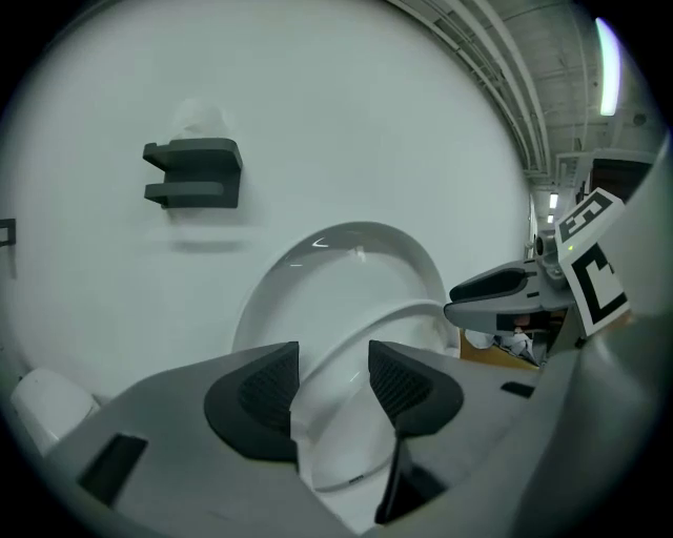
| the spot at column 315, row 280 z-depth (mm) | 182 |
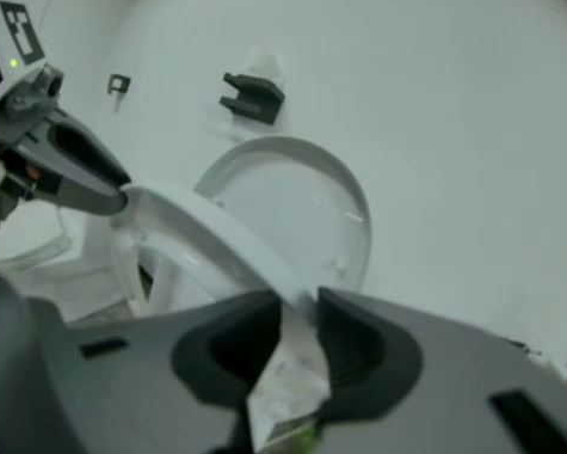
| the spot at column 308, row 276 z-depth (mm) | 317 |
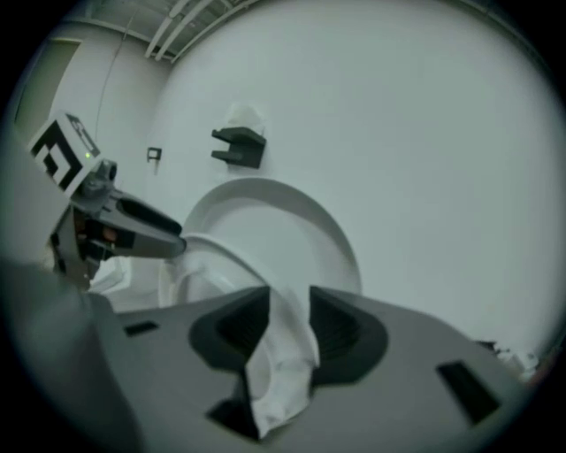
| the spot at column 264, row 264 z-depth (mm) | 202 |
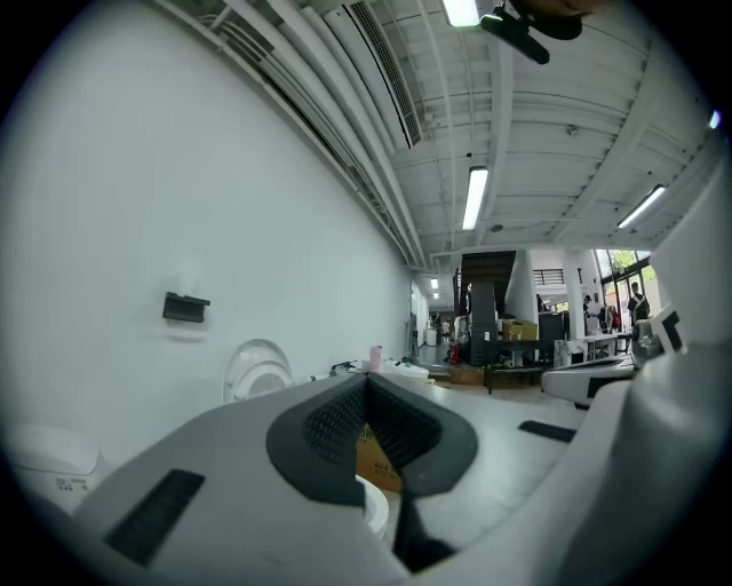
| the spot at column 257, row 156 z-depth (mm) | 778 |
